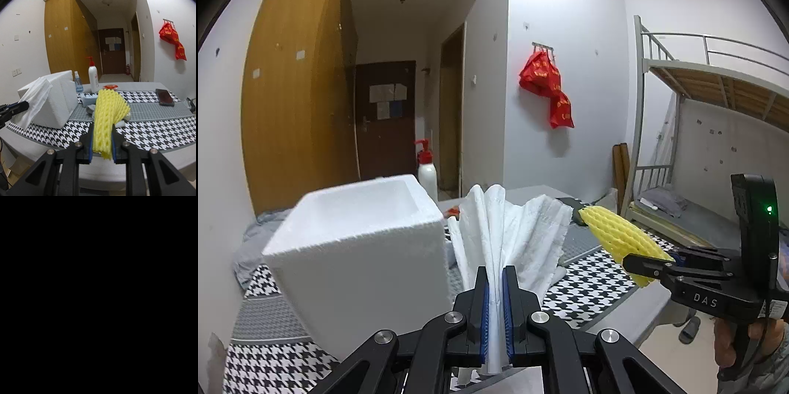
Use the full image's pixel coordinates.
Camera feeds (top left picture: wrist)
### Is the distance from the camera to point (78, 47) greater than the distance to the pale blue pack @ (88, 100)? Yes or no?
yes

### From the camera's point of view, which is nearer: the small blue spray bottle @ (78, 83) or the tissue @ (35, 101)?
The tissue sits closer.

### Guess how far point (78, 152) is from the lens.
Its depth is about 7.0 cm.

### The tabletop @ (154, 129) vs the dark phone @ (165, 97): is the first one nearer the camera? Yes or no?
yes

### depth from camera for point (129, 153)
I'd estimate 6.2 cm.

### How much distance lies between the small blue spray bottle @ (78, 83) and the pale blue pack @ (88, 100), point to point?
It comes to 20.5 cm.

